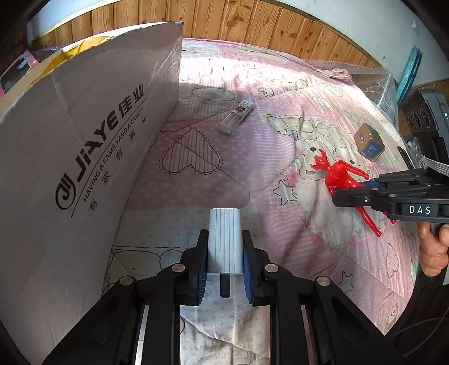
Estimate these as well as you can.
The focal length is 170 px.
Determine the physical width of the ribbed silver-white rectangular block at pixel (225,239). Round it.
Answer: 2 cm.
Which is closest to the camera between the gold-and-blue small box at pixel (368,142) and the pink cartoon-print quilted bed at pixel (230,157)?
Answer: The pink cartoon-print quilted bed.
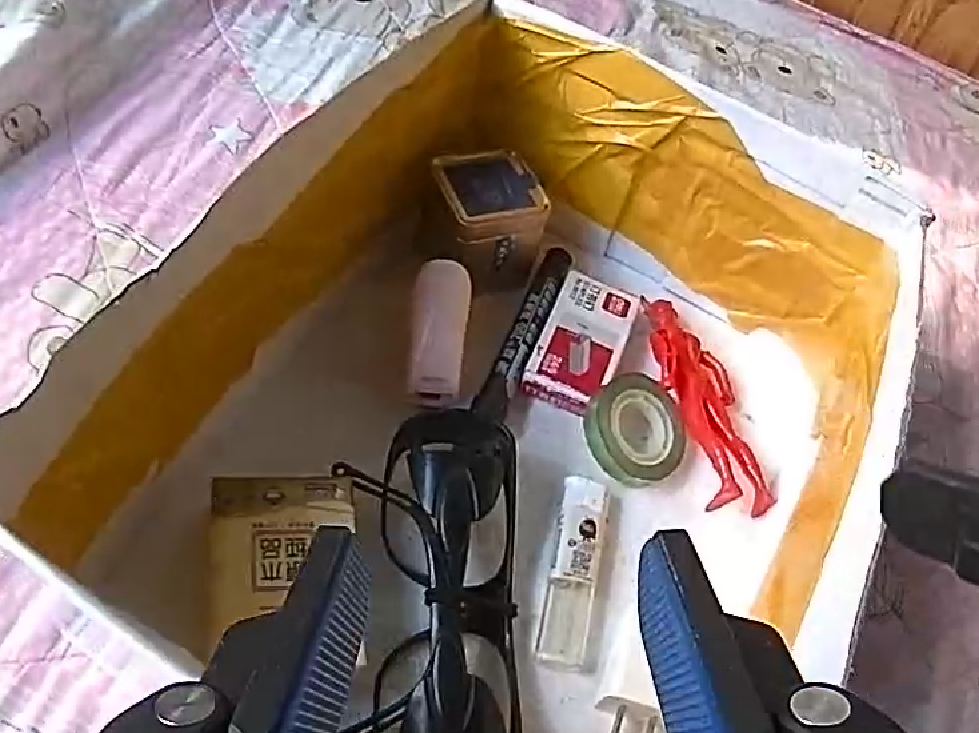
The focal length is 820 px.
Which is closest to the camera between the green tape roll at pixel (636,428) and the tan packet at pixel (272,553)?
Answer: The tan packet.
